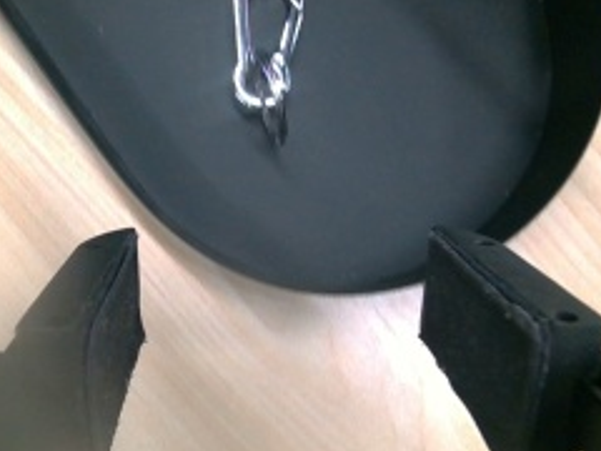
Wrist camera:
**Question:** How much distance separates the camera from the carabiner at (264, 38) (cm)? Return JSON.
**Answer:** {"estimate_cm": 18.4}

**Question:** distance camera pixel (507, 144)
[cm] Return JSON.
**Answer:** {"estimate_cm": 19.1}

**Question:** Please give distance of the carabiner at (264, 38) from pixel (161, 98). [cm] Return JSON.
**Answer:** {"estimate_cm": 4.0}

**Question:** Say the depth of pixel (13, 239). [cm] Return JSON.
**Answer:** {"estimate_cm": 17.0}

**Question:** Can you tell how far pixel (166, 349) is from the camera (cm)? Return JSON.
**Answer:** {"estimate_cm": 17.4}

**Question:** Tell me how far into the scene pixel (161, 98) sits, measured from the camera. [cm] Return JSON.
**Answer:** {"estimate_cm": 17.9}

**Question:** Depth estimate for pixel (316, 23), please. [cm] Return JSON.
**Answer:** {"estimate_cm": 18.6}

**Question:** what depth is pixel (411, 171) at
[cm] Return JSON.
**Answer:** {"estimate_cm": 18.8}

